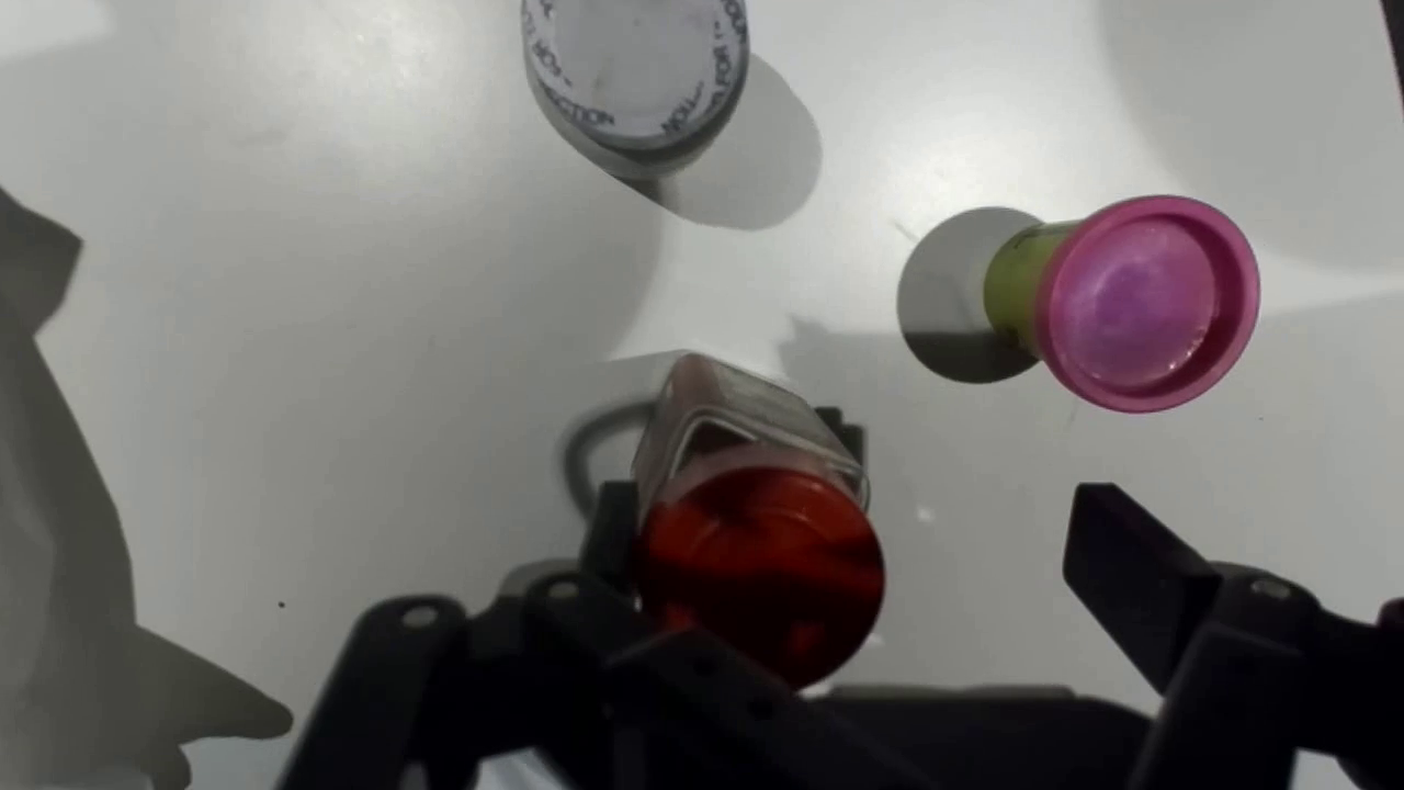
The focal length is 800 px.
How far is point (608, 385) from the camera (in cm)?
24.2
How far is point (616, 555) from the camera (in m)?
0.127
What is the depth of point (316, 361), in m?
0.236
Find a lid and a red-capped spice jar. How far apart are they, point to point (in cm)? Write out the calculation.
Lid: pixel (1147, 289), depth ≈ 19.1 cm
Red-capped spice jar: pixel (758, 557), depth ≈ 13.7 cm
Offset in the image plane ≈ 10.9 cm
Depth offset = 19.1 - 13.7 = 5.4 cm
Total distance = sqrt(offset in the image plane^2 + depth offset^2) = sqrt(10.9^2 + 5.4^2) = 12.2 cm
